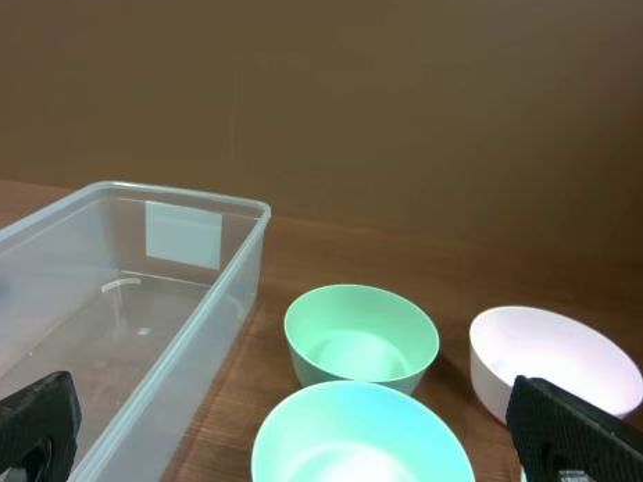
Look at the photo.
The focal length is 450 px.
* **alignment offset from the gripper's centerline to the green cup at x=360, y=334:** 0.047 m to the right, 0.179 m down.
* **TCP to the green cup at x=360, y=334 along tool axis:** 0.255 m.
